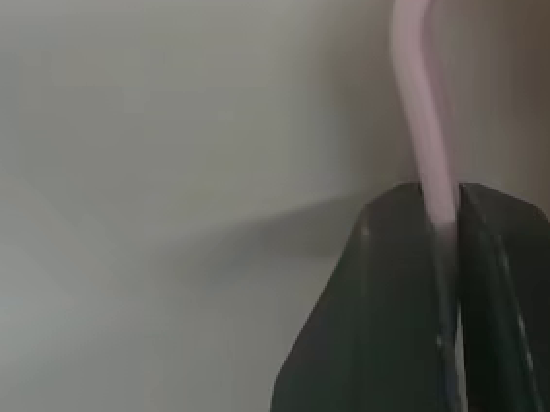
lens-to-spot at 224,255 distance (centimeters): 10.6
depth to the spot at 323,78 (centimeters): 9.5
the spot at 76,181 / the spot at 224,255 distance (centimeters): 2.1
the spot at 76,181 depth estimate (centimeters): 10.1
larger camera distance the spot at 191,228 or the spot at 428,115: spot at 191,228
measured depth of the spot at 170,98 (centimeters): 9.7
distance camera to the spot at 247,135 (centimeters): 9.8
